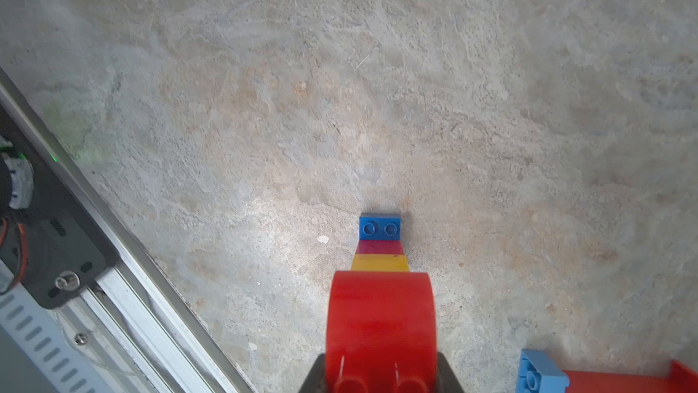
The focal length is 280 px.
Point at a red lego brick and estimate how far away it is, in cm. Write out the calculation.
Pixel: (380, 351)
Opposite edges: (325, 355), (436, 355)
Apparent size = 436 - 325 = 111 px
Actual size ≈ 3.0 cm
Distance = focal length * actual size / apparent size = 280 * 3.0 / 111 = 7.6 cm
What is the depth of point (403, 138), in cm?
22.0
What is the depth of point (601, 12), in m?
0.21
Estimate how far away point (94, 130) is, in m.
0.22
